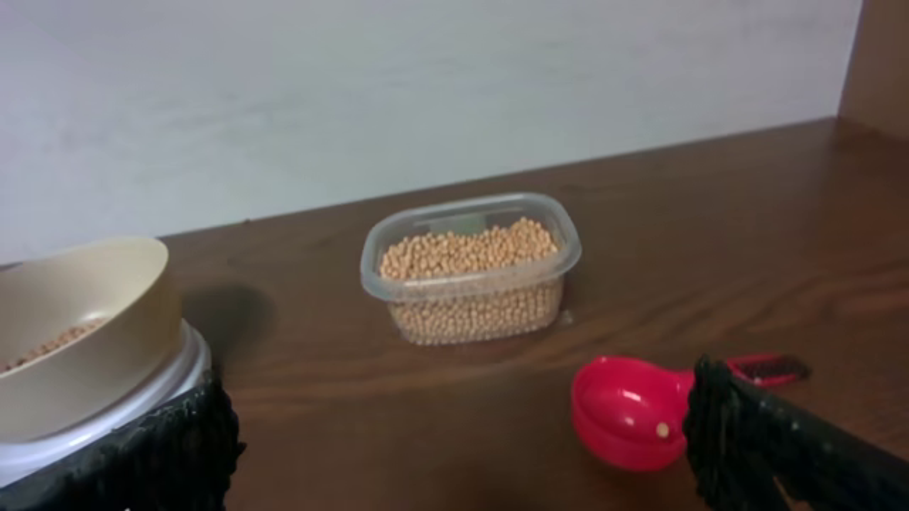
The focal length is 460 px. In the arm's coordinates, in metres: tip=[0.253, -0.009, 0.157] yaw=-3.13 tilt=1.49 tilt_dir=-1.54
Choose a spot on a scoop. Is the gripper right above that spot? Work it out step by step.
Scoop: at (629, 395)
Spot straight below the gripper: below the picture
Error right in the picture ≈ 0.084 m
Error up in the picture ≈ 0.136 m
Picture right, in the arm's axes = (cos(yaw), sin(yaw)) = (cos(-3.13), sin(-3.13)) = (-1.000, -0.012)
Picture up, in the arm's axes = (-sin(yaw), cos(yaw)) = (0.012, -1.000)
Move = error right * picture right + error up * picture up = 0.084 * (-1.000, -0.012) + 0.136 * (0.012, -1.000) = (-0.082, -0.137) m
Goal = tip + move = (0.253, -0.009) + (-0.082, -0.137) = (0.171, -0.146) m
Distance to move = sqrt((-0.082)^2 + (-0.137)^2) = 0.160 m
Lined up (within 0.02 m)? 0.160 >= 0.02, so no
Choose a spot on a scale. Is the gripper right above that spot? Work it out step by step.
Scale: at (26, 456)
Spot straight below the gripper: below the picture
Error right in the picture ≈ -0.279 m
Error up in the picture ≈ 0.111 m
Picture right, in the arm's axes = (cos(yaw), sin(yaw)) = (cos(-3.13), sin(-3.13)) = (-1.000, -0.012)
Picture up, in the arm's axes = (-sin(yaw), cos(yaw)) = (0.012, -1.000)
Move = error right * picture right + error up * picture up = -0.279 * (-1.000, -0.012) + 0.111 * (0.012, -1.000) = (0.280, -0.108) m
Goal = tip + move = (0.253, -0.009) + (0.280, -0.108) = (0.533, -0.117) m
Distance to move = sqrt(0.280^2 + (-0.108)^2) = 0.300 m
Lined up (within 0.02 m)? 0.300 >= 0.02, so no
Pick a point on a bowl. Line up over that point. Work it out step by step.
Bowl: at (102, 281)
Spot straight below the gripper: below the picture
Error right in the picture ≈ -0.303 m
Error up in the picture ≈ 0.246 m
Picture right, in the arm's axes = (cos(yaw), sin(yaw)) = (cos(-3.13), sin(-3.13)) = (-1.000, -0.012)
Picture up, in the arm's axes = (-sin(yaw), cos(yaw)) = (0.012, -1.000)
Move = error right * picture right + error up * picture up = -0.303 * (-1.000, -0.012) + 0.246 * (0.012, -1.000) = (0.306, -0.242) m
Goal = tip + move = (0.253, -0.009) + (0.306, -0.242) = (0.559, -0.251) m
Distance to move = sqrt(0.306^2 + (-0.242)^2) = 0.390 m
Lined up before the move (within 0.02 m)? 0.390 >= 0.02, so no
